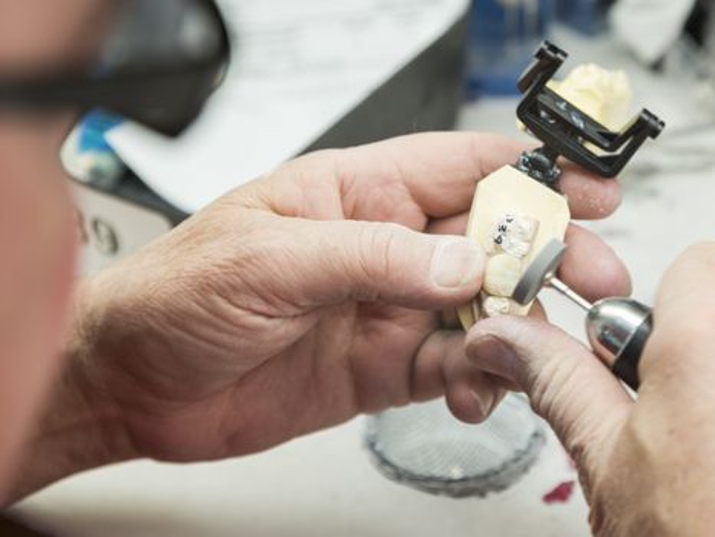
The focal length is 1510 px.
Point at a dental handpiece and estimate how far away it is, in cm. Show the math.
Location: (600, 319)
Edge pixels: (533, 261), (640, 355)
Size in the image = √((640 - 533)² + (355 - 261)²) = 142 px
Physical size ≈ 4.4 cm
Depth = focal length × physical size / size in the image = 1510 × 4.4 / 142 = 46.8 cm
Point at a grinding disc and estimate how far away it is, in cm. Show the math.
Location: (539, 272)
Edge pixels: (517, 303), (560, 241)
Size in the image = √((560 - 517)² + (303 - 241)²) = 75 px
Physical size ≈ 2.4 cm
Depth = focal length × physical size / size in the image = 1510 × 2.4 / 75 = 48.3 cm
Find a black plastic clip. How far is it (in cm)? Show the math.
Location: (573, 126)
Edge pixels: (517, 88), (626, 163)
Size in the image = √((626 - 517)² + (163 - 88)²) = 132 px
Physical size ≈ 4.4 cm
Depth = focal length × physical size / size in the image = 1510 × 4.4 / 132 = 50.3 cm
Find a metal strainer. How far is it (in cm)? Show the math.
Location: (456, 447)
Edge pixels: (369, 448), (542, 445)
Size in the image = √((542 - 369)² + (448 - 445)²) = 173 px
Physical size ≈ 6.8 cm
Depth = focal length × physical size / size in the image = 1510 × 6.8 / 173 = 59.4 cm
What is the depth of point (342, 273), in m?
0.505
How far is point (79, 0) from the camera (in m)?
0.337
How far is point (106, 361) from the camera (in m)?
0.557
